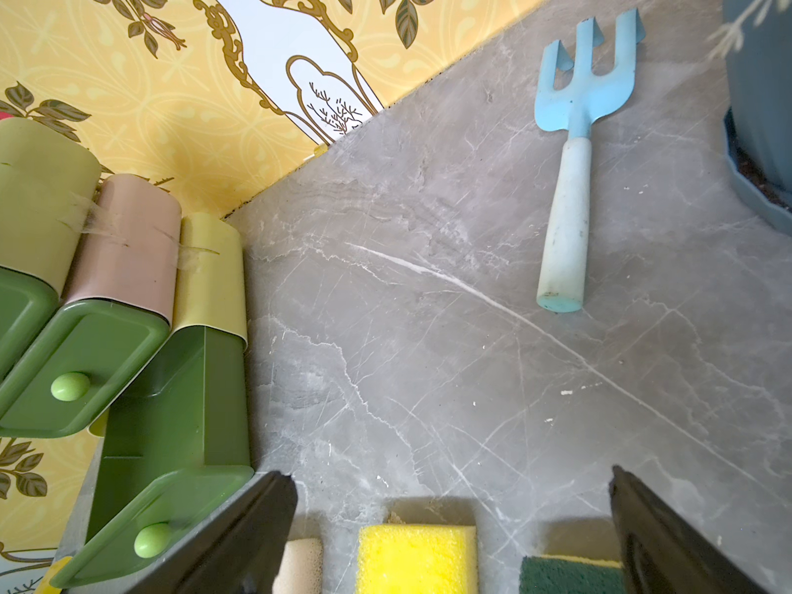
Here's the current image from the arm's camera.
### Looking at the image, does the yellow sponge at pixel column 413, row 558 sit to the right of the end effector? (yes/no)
no

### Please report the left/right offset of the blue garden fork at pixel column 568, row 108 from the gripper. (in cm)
right by 8.3

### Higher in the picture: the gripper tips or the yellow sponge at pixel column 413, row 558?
the gripper tips

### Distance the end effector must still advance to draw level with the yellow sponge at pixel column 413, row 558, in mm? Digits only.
42

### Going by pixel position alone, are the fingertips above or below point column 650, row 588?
above

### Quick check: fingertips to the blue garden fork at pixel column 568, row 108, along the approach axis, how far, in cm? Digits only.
19.3

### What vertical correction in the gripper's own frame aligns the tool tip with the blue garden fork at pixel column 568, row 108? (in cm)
up by 9.5

